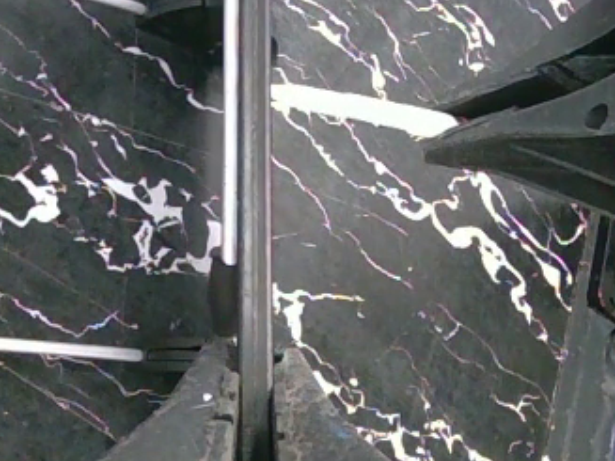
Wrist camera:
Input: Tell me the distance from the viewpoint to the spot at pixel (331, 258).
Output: Approx. 40.8 cm
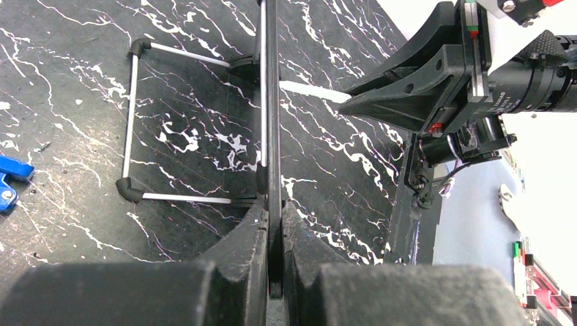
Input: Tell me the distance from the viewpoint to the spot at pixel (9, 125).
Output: Approx. 22.8 cm
